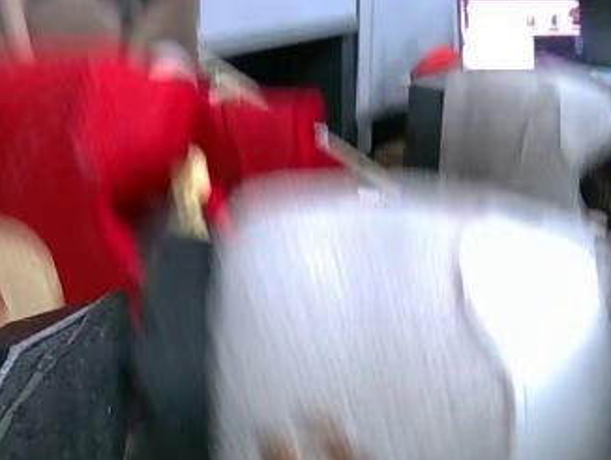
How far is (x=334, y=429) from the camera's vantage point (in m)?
0.084

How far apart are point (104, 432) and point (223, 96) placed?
10.0 cm

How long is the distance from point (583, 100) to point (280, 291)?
16.8cm

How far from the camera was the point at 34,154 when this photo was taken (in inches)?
5.26

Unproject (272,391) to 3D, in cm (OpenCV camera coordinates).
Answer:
(-0.4, 1.9, 8.5)

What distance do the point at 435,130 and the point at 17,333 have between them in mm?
168

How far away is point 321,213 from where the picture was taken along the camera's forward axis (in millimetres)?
96

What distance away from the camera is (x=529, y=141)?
0.220 metres

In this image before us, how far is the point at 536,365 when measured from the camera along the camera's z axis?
8.5cm

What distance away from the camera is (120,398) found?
0.093 meters

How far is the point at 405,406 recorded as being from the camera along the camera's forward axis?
8.3 centimetres

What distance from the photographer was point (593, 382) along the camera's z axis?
0.089m

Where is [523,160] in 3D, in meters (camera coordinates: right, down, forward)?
(0.065, -0.021, 0.220)

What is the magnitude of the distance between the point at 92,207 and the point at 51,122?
0.017 meters

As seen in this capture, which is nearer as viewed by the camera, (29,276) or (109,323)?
(109,323)

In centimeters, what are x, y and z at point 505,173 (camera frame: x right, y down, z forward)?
(5.9, -1.7, 22.0)

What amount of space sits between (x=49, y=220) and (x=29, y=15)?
93mm

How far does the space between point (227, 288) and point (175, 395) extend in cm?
1.5

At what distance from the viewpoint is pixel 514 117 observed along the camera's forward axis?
221 mm

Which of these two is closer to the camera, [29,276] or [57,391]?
[57,391]
